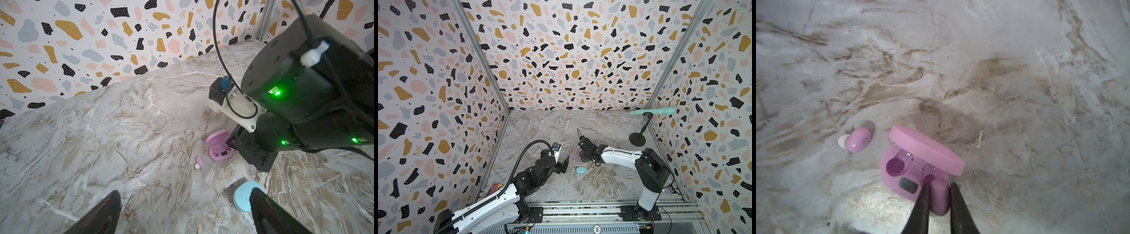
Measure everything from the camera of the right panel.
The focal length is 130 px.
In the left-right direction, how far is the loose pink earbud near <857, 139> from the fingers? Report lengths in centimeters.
Roughly 6.9 cm left for the loose pink earbud near <857, 139>.
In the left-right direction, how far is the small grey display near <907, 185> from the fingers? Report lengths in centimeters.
Roughly 2.5 cm left for the small grey display near <907, 185>.
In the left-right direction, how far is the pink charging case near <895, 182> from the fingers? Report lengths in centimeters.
Roughly 3.5 cm left for the pink charging case near <895, 182>.
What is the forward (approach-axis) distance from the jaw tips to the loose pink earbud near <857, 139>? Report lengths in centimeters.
3.2 cm ahead.
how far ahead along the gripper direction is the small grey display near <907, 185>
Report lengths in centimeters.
Still 1.2 cm.
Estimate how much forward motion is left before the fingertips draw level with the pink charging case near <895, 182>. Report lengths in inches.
About 0.5 in, forward only.
